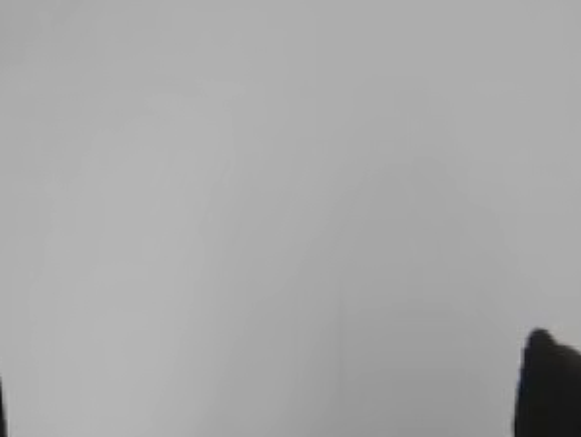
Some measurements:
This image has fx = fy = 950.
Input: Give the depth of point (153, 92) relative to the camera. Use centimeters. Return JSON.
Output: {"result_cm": 43.4}
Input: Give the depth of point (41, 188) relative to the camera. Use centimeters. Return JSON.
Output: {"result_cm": 40.1}
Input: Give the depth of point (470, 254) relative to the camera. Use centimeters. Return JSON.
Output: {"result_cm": 39.3}
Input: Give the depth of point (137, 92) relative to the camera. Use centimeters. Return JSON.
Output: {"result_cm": 43.3}
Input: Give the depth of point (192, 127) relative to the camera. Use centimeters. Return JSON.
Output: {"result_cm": 42.3}
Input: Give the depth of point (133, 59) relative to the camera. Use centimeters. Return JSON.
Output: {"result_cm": 44.5}
